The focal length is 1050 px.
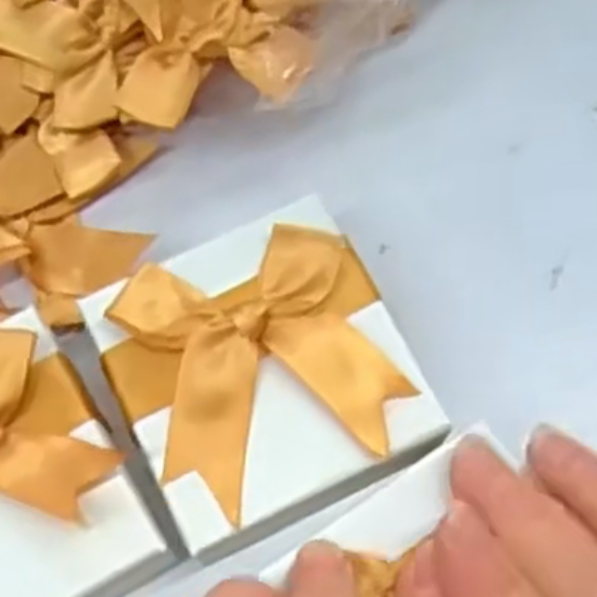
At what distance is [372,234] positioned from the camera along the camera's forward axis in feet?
0.971

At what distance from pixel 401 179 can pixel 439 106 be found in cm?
2.5

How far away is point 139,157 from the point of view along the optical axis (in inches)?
11.76

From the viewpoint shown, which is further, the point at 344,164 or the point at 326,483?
the point at 344,164

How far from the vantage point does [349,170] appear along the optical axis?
0.984 ft

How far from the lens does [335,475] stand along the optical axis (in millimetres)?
248

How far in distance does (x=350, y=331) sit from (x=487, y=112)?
0.089m

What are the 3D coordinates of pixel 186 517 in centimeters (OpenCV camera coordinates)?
(-2.6, 5.1, 24.6)

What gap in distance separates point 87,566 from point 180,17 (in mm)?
149

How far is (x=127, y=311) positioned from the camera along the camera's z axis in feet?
0.834

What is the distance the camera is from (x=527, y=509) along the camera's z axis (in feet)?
0.775

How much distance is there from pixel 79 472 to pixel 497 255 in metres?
0.130

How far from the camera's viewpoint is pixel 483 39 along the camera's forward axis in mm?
312

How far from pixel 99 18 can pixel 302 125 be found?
0.215 feet

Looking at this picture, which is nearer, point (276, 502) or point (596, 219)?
point (276, 502)

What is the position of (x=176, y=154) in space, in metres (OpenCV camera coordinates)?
(-0.035, -0.042, 0.302)

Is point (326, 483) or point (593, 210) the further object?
point (593, 210)

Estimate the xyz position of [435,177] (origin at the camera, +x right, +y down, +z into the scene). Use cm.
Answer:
(3.9, -3.4, 30.0)

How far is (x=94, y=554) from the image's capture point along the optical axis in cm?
24.2

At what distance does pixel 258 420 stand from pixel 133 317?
0.128ft

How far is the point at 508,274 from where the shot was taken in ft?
0.964
